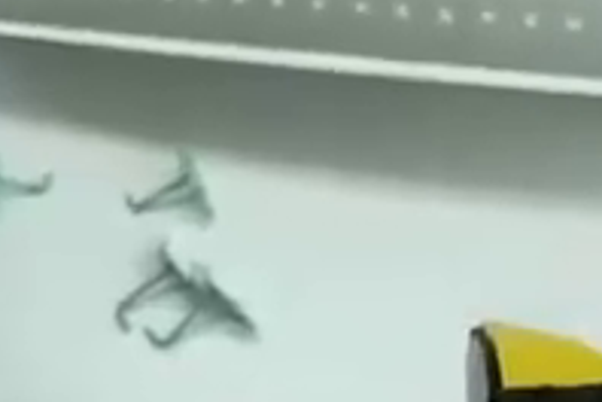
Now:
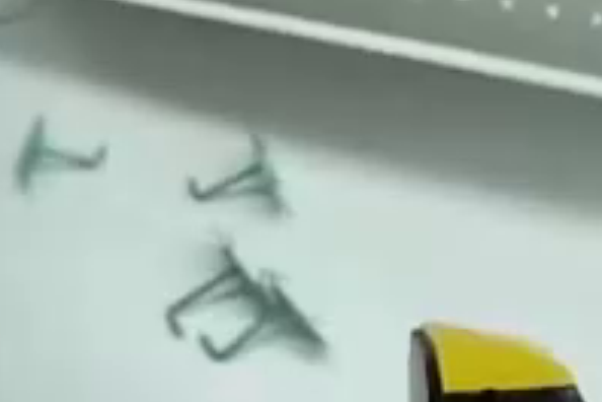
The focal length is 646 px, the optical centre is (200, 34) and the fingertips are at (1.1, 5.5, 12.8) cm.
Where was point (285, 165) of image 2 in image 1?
[210, 174]
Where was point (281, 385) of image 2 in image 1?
[219, 366]
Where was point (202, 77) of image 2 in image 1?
[141, 107]
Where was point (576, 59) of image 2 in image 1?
[502, 58]
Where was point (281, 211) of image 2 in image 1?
[208, 215]
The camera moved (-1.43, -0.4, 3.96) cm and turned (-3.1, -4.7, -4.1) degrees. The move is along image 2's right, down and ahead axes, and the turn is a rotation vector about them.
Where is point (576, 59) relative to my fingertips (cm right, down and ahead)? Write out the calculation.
Same point in image 1: (502, 58)
Lens distortion: too large to triangulate
Estimated depth ~ 30.9 cm
Right of the camera ~ 20.5 cm
Down from the camera ~ 1.4 cm
Offset = (right, down, depth) - fingertips = (20.5, 1.4, 30.9) - (1.1, 5.5, 12.8) = (19.4, -4.1, 18.1) cm
Between the fingers? no
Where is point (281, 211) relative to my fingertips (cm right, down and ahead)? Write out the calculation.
Same point in image 1: (208, 215)
Lens distortion: too large to triangulate
Estimated depth ~ 29.9 cm
Right of the camera ~ 3.9 cm
Down from the camera ~ 8.5 cm
Offset = (right, down, depth) - fingertips = (3.9, 8.5, 29.9) - (1.1, 5.5, 12.8) = (2.8, 3.0, 17.1) cm
Between the fingers? no
